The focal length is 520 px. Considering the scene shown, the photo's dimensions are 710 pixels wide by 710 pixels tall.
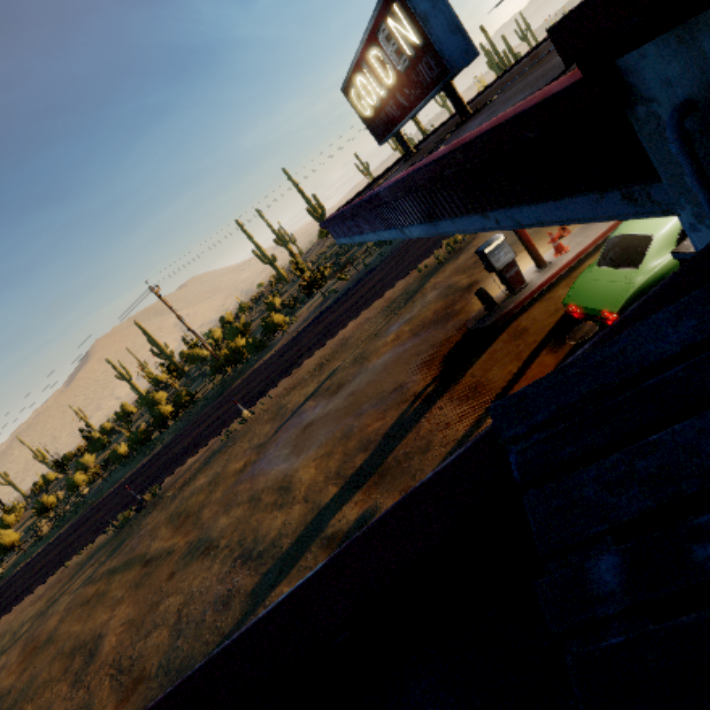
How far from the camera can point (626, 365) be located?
1.17 metres

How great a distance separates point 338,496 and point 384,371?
5514 mm

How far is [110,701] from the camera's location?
37.9ft

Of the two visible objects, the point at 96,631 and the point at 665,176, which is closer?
the point at 665,176

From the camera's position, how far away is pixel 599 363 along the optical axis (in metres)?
1.23

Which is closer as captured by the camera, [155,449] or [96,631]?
[96,631]

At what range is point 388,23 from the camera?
26.9 ft

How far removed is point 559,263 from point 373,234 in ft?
21.0

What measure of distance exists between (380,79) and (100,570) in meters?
20.1

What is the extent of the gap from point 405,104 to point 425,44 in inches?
81.2

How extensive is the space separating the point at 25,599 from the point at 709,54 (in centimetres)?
3154

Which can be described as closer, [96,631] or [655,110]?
[655,110]

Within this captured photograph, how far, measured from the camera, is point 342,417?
51.6ft

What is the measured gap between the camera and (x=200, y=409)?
35.0m

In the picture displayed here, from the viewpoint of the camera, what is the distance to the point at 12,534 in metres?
42.5

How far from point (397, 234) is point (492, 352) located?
553 cm

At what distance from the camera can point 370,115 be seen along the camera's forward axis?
38.8ft

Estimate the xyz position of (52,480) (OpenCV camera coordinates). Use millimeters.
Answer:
(-41815, 17397, 72406)

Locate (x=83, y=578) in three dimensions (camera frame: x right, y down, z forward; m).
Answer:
(-11.00, 9.09, 21.06)

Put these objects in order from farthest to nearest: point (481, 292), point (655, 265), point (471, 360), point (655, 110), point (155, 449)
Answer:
point (155, 449)
point (481, 292)
point (471, 360)
point (655, 265)
point (655, 110)

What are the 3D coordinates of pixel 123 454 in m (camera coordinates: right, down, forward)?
(-17.30, 7.48, 39.07)

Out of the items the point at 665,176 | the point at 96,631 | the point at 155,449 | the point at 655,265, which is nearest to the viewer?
the point at 665,176

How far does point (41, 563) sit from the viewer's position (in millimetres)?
29176
